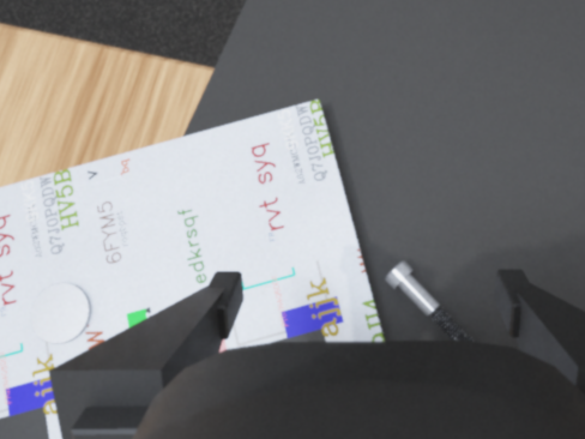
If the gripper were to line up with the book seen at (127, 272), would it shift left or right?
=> left
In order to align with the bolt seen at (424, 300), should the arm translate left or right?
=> right
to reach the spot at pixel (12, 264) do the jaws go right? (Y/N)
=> N
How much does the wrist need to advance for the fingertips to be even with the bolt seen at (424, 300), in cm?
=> 5.2 cm
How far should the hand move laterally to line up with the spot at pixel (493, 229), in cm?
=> 4.4 cm right
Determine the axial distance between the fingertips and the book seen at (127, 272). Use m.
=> 0.061 m
